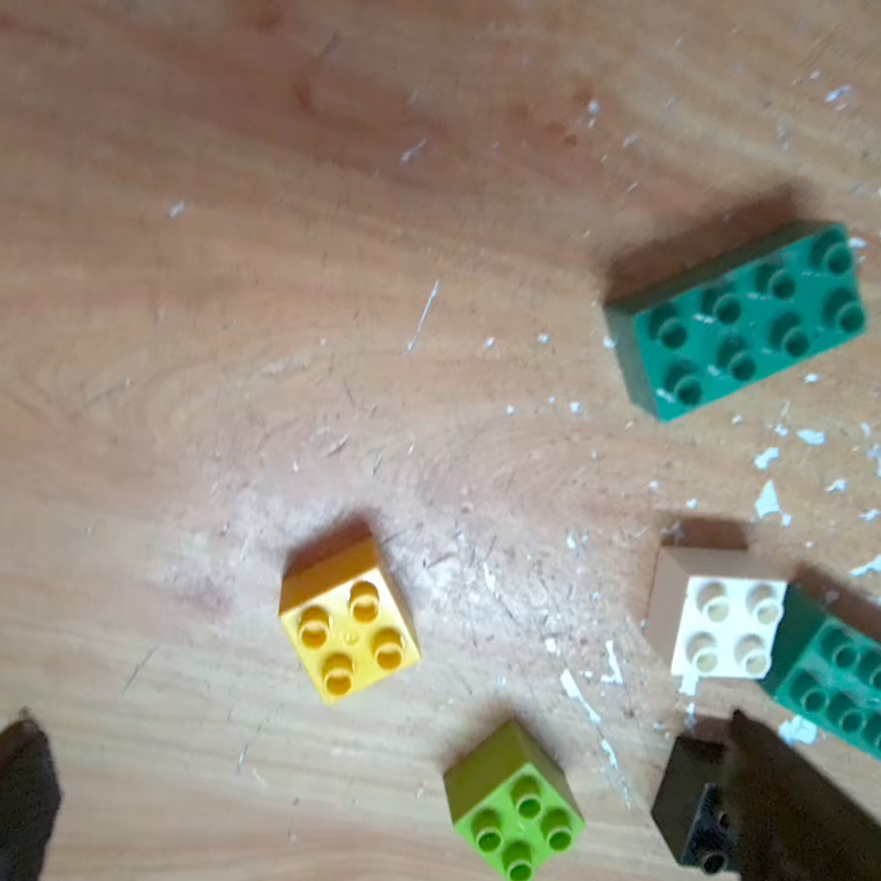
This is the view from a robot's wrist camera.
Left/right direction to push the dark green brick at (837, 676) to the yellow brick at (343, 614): left.
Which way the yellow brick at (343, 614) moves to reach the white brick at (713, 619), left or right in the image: right.
